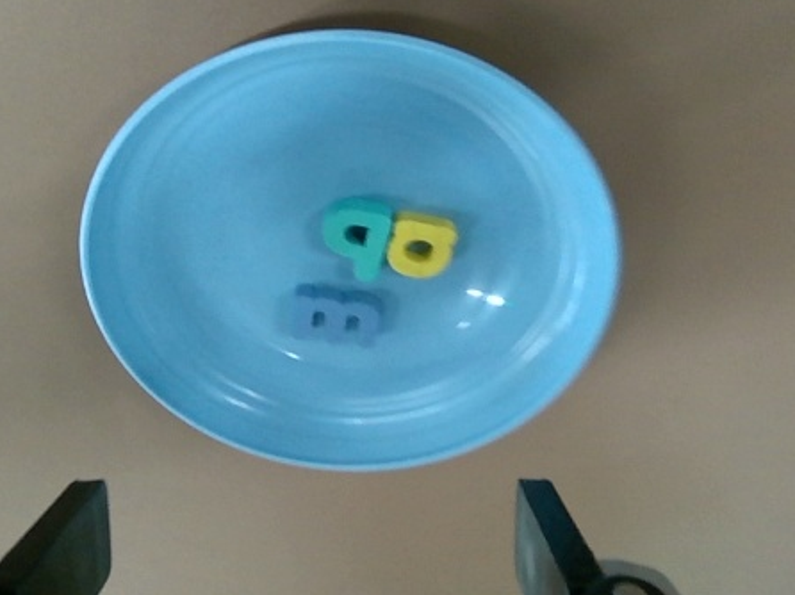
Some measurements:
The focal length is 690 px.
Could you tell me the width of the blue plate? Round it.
19 centimetres

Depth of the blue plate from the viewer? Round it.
27 centimetres

